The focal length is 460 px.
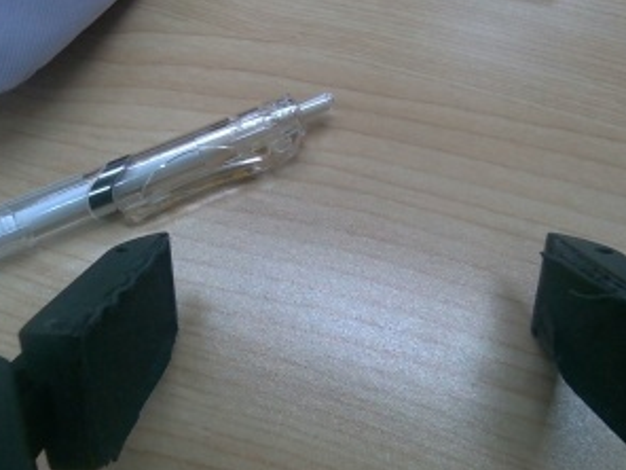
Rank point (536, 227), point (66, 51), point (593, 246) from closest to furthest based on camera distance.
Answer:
point (593, 246) → point (536, 227) → point (66, 51)

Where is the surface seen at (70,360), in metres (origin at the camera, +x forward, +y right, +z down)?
(0.059, -0.031, 0.016)

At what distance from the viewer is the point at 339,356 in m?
0.098

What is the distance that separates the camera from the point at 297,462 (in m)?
0.089

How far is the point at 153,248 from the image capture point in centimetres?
8.2

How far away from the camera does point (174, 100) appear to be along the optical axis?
13.1 cm

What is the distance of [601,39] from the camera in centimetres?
14.0

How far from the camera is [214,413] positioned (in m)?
0.093

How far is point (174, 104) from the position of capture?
0.130 metres

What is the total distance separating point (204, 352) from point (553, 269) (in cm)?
7.1

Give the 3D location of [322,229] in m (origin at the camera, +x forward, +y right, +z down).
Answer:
(0.112, 0.002, -0.001)

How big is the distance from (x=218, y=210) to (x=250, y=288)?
0.023m

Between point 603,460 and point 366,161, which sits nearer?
point 603,460

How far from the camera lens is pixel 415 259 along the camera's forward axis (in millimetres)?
108

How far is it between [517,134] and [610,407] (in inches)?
3.03

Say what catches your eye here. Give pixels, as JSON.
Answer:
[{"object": "clear-barrelled pen", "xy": [132, 185]}]

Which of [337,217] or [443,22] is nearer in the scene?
[337,217]

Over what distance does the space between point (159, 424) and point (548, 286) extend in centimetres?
8.0
